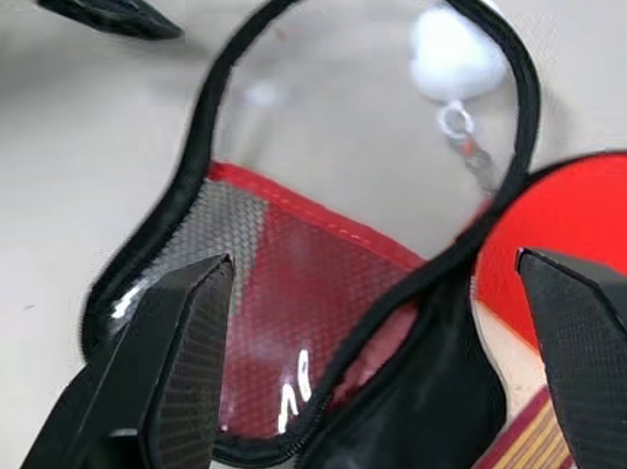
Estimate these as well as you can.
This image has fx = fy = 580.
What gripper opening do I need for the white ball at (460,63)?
5.7 cm
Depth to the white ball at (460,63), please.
32.2 cm
